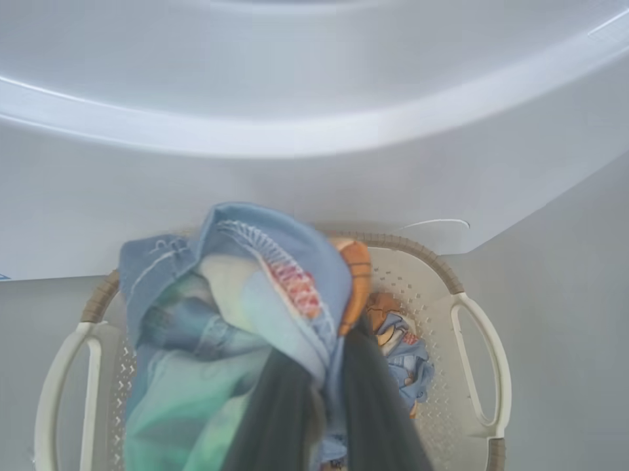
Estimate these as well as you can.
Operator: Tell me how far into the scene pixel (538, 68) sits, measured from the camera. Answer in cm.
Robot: 15.7 cm
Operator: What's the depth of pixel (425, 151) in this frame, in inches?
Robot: 7.9 in
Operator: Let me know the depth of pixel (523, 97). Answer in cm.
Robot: 16.5 cm
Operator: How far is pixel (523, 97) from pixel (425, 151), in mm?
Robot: 58 mm
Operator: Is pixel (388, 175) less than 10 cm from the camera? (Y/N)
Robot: N
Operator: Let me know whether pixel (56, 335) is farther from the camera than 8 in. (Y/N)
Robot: Y
